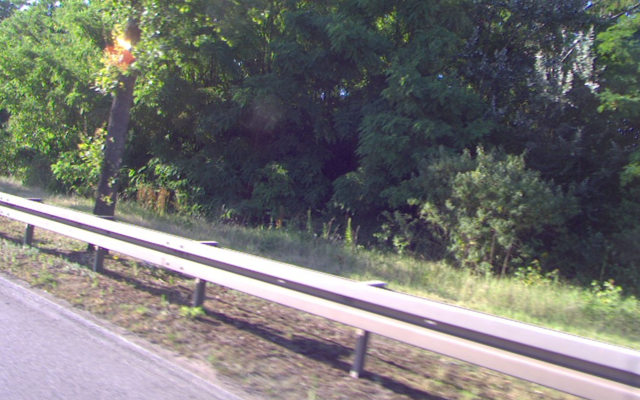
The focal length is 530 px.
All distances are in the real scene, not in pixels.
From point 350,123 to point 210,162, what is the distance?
5.01 m

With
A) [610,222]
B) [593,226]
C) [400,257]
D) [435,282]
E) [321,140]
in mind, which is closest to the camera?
[435,282]

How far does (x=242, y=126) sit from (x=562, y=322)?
13161 mm

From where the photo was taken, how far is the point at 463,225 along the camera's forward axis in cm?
1049

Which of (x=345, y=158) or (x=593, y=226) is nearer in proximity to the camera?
(x=593, y=226)

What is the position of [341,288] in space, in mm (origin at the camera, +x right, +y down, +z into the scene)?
(314, 1236, 7723)

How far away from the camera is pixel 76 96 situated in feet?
48.8

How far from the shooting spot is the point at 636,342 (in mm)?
6660

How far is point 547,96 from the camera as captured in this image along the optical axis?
11423 millimetres

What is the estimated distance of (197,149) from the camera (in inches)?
790

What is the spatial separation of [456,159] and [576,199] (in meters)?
3.22

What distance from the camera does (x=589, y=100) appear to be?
12.8 meters

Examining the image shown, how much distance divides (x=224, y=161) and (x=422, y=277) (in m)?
9.52

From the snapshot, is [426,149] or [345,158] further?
[345,158]

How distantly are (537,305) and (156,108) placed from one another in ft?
38.2

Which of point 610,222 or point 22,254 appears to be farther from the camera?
point 610,222

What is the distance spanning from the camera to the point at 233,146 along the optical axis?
1707cm

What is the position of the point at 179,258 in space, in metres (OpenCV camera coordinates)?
(-1.33, 0.53, 5.06)

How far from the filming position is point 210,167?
16606 mm

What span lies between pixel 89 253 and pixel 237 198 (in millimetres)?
8977

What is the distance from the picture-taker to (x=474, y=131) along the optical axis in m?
12.4

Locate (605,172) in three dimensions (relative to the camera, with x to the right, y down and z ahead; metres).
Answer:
(6.11, -0.57, 11.29)

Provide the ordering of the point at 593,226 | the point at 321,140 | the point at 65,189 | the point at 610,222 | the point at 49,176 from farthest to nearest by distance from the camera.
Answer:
1. the point at 49,176
2. the point at 65,189
3. the point at 321,140
4. the point at 593,226
5. the point at 610,222
